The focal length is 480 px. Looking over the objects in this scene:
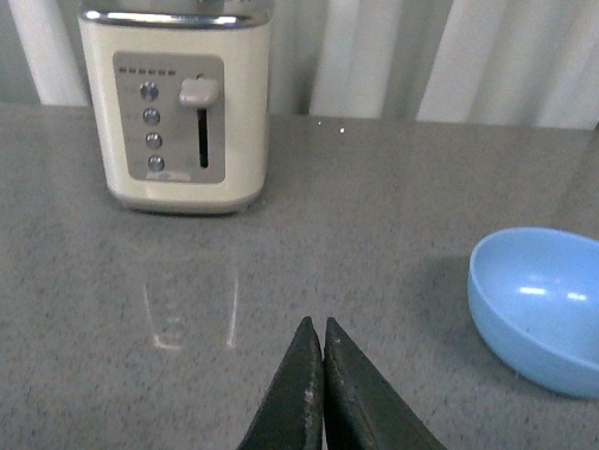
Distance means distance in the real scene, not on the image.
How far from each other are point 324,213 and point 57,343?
0.27m

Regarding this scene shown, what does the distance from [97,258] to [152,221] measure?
67 mm

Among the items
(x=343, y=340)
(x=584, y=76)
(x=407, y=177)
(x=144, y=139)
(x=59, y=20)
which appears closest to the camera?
(x=343, y=340)

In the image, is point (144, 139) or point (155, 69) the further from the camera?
point (144, 139)

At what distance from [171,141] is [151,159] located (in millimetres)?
25

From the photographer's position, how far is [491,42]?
0.64 metres

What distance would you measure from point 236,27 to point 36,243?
24.8cm

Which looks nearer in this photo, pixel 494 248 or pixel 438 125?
pixel 494 248

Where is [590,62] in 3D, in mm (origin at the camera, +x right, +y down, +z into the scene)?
(385, -216, 655)

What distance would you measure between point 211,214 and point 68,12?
14.44 inches

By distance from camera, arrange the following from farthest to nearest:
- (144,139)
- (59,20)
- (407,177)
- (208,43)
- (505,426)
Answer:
(59,20)
(407,177)
(144,139)
(208,43)
(505,426)

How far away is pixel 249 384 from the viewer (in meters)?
0.29

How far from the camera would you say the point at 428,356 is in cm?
32.4

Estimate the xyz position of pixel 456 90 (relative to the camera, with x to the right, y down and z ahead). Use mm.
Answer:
(217, -187, 677)

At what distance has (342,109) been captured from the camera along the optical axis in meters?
0.69

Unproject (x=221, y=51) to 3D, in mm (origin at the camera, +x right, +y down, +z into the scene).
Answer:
(-58, -128, 349)

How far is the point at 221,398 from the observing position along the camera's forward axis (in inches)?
11.09

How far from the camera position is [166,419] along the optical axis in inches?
10.47

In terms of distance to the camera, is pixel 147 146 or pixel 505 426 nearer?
pixel 505 426

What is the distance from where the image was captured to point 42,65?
0.62m

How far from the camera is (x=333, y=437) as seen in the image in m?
0.08

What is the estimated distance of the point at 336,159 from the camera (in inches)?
22.74

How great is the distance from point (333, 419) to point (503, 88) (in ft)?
2.31
